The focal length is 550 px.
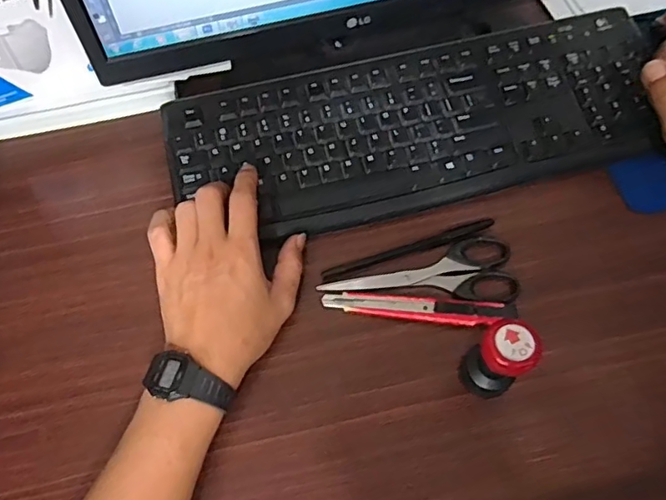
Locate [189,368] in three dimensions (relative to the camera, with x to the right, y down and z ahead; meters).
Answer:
(-0.098, 0.080, 0.364)

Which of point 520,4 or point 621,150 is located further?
point 520,4

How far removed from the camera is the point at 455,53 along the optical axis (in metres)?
0.52

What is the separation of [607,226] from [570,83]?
0.441ft

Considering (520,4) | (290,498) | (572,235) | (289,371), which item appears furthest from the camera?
(520,4)

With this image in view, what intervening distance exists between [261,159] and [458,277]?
19.2cm

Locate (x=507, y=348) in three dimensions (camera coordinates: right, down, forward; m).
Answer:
(0.107, 0.061, 0.353)

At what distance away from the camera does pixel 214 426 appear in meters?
0.36

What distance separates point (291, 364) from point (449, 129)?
0.24m

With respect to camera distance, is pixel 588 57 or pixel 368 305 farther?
pixel 588 57

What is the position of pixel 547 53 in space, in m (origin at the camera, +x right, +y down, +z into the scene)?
(0.193, -0.178, 0.526)

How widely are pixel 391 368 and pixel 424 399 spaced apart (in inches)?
1.26

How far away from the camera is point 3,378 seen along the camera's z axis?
1.316 feet

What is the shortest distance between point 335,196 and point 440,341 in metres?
0.15

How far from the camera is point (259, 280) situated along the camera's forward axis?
1.304 feet

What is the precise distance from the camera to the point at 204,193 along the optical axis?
1.328ft

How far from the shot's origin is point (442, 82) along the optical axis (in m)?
0.51

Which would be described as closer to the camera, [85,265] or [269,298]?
[269,298]

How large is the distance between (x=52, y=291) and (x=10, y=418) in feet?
0.34

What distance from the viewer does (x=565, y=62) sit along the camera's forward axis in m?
0.52

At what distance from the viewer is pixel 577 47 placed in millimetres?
530

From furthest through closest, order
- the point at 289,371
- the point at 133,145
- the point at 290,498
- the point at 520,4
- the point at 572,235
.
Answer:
the point at 520,4, the point at 133,145, the point at 572,235, the point at 289,371, the point at 290,498

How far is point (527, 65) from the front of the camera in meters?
0.52
